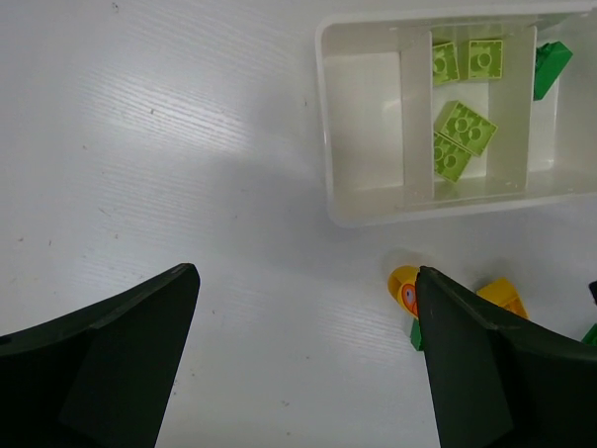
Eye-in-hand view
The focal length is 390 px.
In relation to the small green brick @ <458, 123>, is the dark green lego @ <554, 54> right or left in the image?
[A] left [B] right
B
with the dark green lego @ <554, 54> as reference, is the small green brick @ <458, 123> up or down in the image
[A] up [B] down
B
